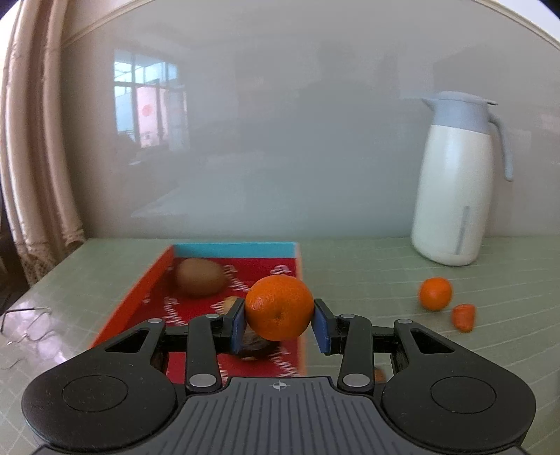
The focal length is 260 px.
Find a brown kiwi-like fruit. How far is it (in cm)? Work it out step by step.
Position in the image: (200, 278)
Edges: (201, 259), (201, 296)
Apparent size = 296 - 259 = 37 px
Physical size ~ 4.5 cm
Distance from the camera = focal length * physical size / apparent size = 260 * 4.5 / 37 = 31.6 cm
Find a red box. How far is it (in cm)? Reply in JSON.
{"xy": [140, 291], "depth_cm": 24.6}
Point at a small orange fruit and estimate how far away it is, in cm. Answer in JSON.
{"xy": [464, 317], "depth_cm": 23.1}
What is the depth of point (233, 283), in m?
0.342
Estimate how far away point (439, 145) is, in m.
0.308
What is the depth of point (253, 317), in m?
0.127
